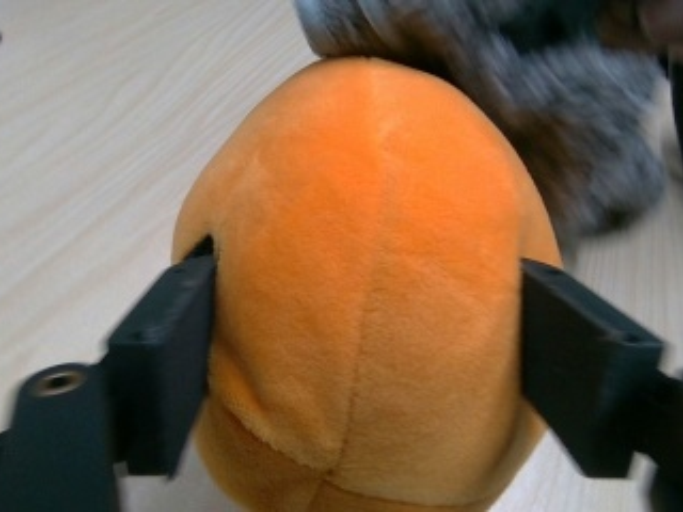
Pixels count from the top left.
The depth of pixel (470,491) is 85 mm.
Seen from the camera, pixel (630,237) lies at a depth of 263 mm.
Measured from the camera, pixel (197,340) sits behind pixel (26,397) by 21 mm.
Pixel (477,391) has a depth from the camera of 82 mm.
